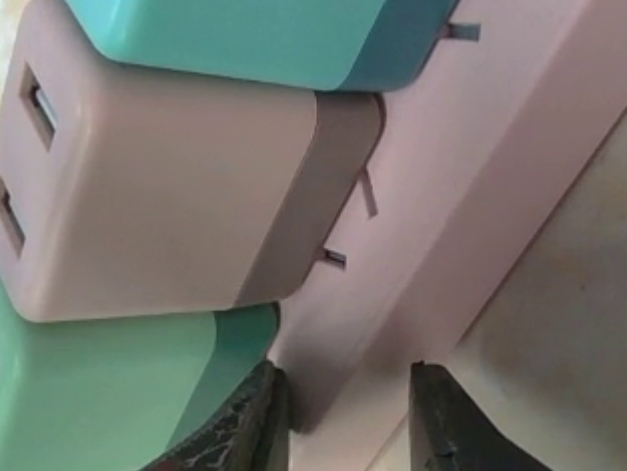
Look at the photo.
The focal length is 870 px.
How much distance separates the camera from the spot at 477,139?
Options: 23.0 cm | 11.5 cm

11.5 cm

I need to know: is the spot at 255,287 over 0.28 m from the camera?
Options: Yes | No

No

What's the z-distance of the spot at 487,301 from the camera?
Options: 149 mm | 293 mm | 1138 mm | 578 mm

149 mm

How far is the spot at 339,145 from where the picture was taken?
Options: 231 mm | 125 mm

125 mm

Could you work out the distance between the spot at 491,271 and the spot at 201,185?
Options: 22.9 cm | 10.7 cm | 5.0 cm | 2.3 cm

5.0 cm

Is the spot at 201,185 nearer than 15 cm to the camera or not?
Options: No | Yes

Yes

